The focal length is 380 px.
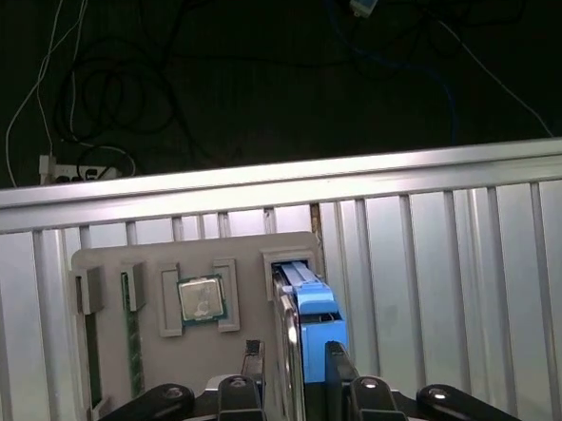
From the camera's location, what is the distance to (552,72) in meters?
1.206

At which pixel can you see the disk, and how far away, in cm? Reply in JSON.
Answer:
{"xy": [312, 296], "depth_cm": 18.0}

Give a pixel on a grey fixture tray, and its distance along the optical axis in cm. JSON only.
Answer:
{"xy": [112, 262], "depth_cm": 30.8}

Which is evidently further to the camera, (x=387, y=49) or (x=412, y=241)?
(x=387, y=49)

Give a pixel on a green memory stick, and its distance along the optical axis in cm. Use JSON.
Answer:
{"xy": [131, 354], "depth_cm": 28.9}

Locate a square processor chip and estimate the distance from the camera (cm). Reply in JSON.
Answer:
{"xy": [201, 300], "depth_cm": 30.1}

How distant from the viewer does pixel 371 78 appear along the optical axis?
1164 millimetres

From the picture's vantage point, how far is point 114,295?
1.004 ft

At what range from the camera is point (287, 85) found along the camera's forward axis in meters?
1.147

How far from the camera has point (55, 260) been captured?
1.030ft

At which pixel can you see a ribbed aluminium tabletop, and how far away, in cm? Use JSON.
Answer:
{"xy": [445, 262], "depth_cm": 33.3}

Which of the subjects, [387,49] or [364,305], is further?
[387,49]

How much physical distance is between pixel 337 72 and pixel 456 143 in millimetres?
435

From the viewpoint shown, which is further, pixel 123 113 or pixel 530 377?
pixel 123 113

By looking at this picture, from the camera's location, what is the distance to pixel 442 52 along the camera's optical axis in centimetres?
118.0

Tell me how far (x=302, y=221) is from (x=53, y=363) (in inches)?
9.65

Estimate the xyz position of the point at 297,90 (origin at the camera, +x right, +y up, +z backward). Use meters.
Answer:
(0.049, 0.366, -1.149)

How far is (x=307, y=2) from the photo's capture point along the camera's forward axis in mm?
1147

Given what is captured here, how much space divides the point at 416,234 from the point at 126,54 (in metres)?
1.106

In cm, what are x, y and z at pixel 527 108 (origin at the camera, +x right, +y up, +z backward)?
(78.3, 32.3, -120.0)

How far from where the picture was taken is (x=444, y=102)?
1182 mm

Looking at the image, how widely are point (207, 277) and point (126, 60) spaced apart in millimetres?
1053
